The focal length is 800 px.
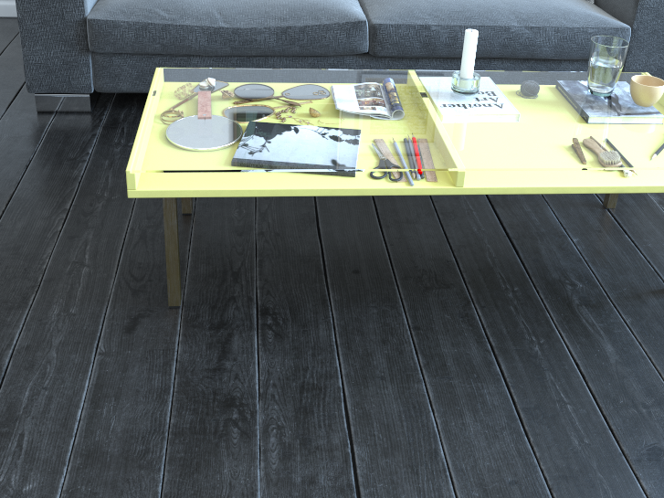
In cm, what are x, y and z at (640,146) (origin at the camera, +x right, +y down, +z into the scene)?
(421, -139, 1080)

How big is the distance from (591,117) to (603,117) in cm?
16

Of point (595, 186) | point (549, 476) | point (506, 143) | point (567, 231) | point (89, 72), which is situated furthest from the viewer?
point (506, 143)

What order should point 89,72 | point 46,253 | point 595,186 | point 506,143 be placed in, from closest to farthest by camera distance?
point 595,186 < point 46,253 < point 89,72 < point 506,143

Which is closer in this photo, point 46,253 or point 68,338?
point 68,338

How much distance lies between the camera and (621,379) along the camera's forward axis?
178 centimetres

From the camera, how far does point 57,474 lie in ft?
4.94

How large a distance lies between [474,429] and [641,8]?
186 centimetres

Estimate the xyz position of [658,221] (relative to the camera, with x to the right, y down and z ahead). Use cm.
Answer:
(96, -8, 235)

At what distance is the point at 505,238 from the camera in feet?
7.33

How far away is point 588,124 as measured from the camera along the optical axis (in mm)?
11164

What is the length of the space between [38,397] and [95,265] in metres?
0.46

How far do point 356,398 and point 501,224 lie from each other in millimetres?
845

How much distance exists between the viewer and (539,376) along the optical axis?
1.77 m

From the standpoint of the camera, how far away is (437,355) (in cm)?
182

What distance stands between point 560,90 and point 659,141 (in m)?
1.58

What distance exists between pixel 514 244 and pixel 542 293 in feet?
0.74

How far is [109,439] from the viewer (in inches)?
62.1

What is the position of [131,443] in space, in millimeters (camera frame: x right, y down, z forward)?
(-373, 359, 1572)

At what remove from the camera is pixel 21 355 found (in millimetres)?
1763

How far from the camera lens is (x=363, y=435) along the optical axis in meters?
1.61

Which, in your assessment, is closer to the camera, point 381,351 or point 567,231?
point 381,351

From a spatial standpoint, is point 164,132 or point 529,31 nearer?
point 529,31
